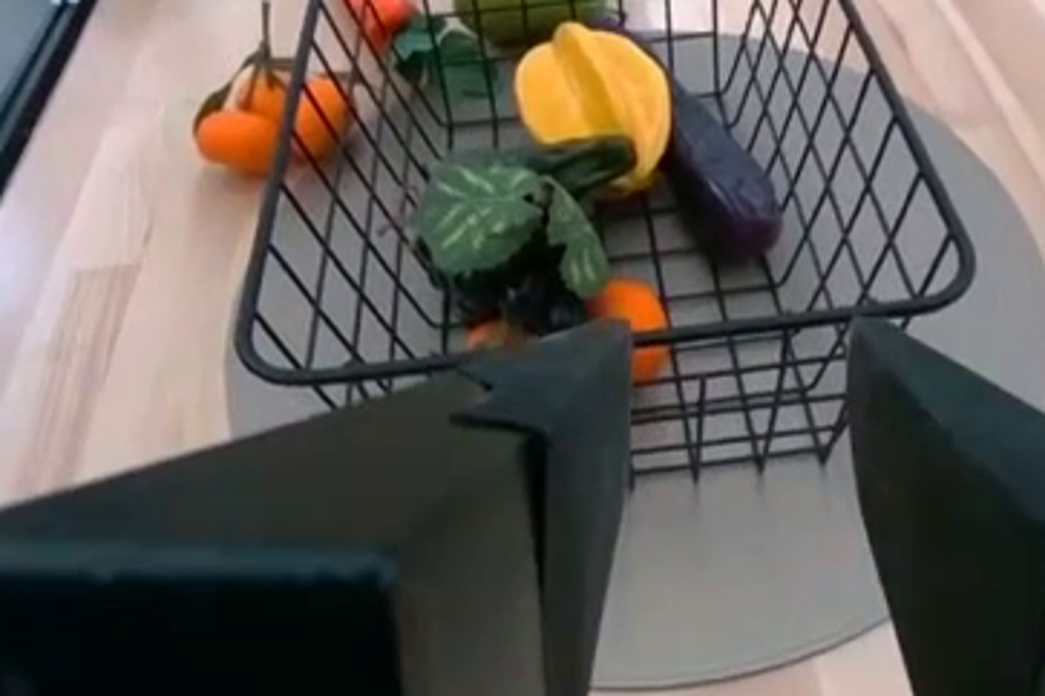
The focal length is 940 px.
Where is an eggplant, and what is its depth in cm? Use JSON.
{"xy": [724, 182], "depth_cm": 40.4}
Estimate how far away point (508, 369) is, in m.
0.077
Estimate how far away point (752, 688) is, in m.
0.295
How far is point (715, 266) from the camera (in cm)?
42.2
